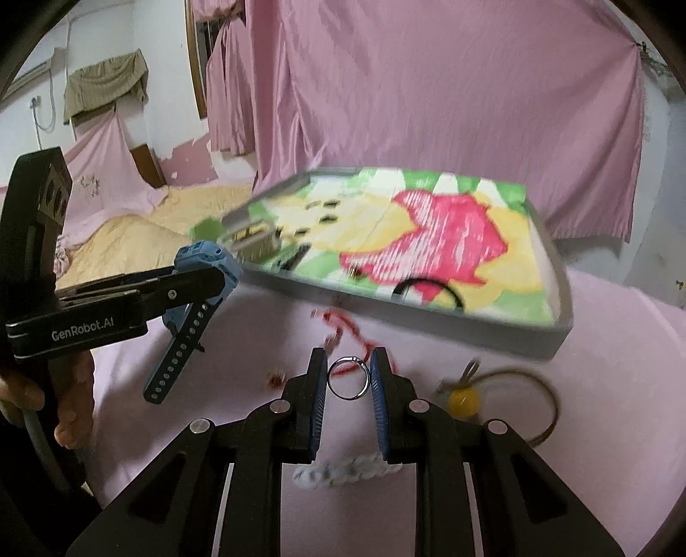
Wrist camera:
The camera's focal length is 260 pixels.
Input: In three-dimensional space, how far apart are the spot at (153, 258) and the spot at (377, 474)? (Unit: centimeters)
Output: roughly 114.6 centimetres
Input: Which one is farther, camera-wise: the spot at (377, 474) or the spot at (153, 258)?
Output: the spot at (153, 258)
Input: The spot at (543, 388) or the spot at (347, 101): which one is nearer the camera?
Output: the spot at (543, 388)
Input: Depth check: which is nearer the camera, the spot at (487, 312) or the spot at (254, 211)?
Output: the spot at (487, 312)
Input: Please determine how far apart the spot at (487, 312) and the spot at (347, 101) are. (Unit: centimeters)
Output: roughly 90.9 centimetres
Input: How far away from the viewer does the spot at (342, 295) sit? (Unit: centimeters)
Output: roughly 17.9 centimetres
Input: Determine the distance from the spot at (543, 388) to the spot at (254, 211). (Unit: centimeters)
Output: roughly 36.3 centimetres
